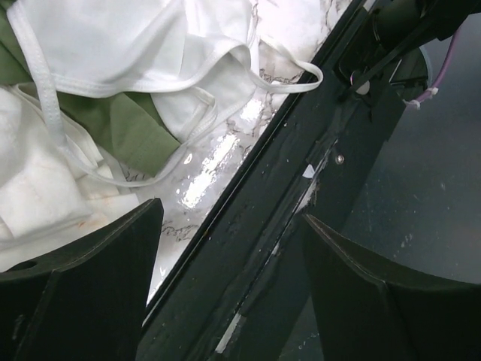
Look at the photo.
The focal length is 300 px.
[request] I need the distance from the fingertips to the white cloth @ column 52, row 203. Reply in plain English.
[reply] My estimate: 0.112 m.
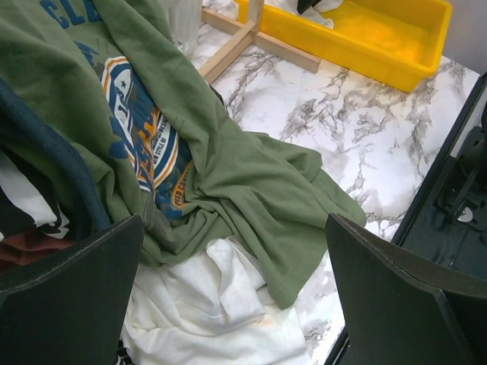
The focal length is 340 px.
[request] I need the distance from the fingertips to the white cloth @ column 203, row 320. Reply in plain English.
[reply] My estimate: 0.212 m.
